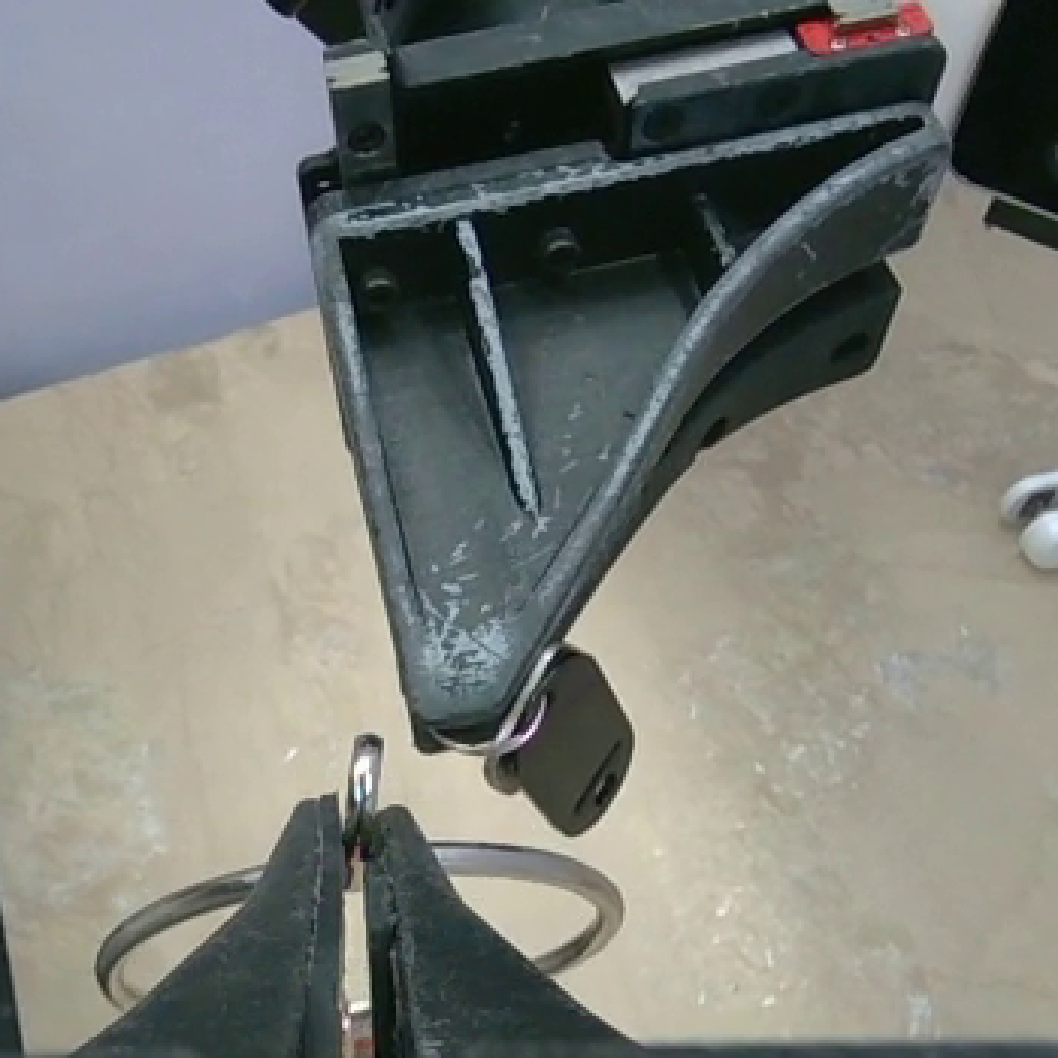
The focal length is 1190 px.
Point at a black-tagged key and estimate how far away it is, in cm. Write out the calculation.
Pixel: (572, 766)
Edges: (544, 815), (607, 684)
Size in the image = sqrt((607 - 544)**2 + (815 - 684)**2) = 145 px
Actual size ~ 2.3 cm
Depth = focal length * actual size / size in the image = 1190 * 2.3 / 145 = 18.9 cm
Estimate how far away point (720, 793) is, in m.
0.52
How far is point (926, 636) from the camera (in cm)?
55.2
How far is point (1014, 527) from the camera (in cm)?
57.9
